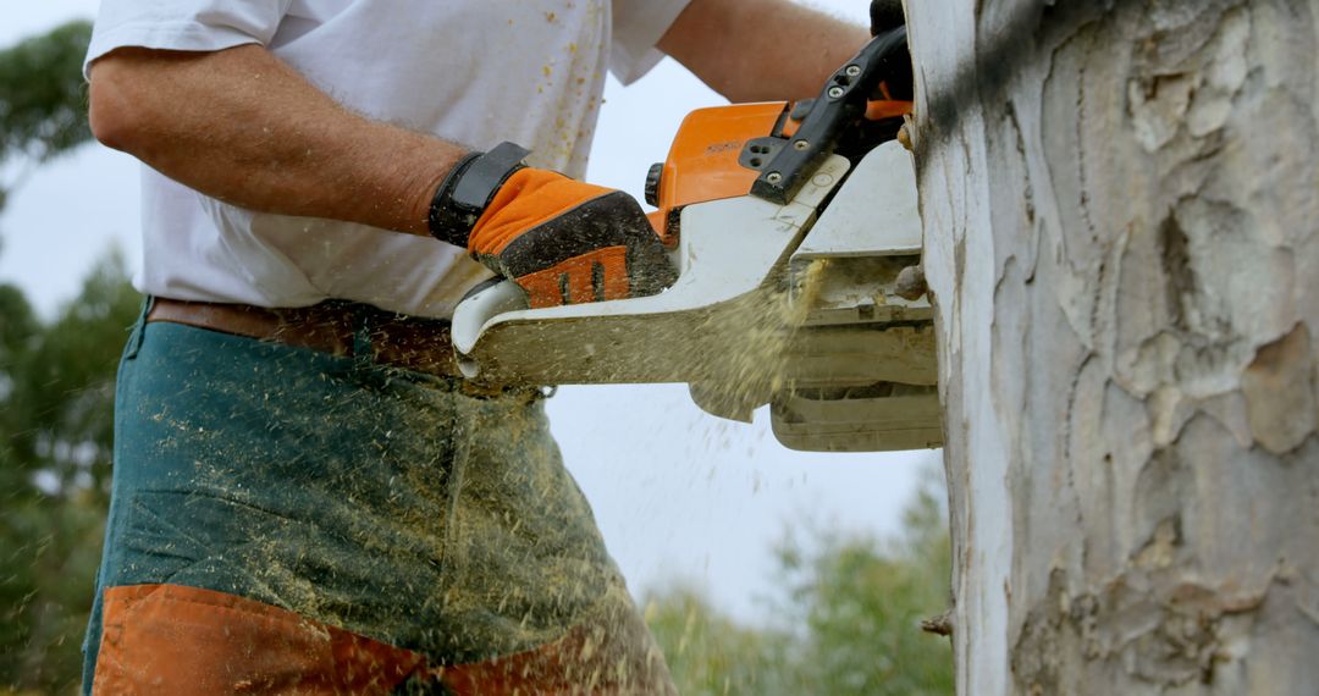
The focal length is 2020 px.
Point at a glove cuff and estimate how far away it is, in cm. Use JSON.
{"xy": [472, 192], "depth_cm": 150.5}
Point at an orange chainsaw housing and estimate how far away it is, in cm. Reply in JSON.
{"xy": [721, 155], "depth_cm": 150.8}
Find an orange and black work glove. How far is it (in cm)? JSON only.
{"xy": [547, 230], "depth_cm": 145.6}
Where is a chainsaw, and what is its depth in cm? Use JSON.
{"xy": [761, 277], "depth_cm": 138.4}
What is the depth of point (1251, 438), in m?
0.99
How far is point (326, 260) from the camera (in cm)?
167.0
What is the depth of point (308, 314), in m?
1.70
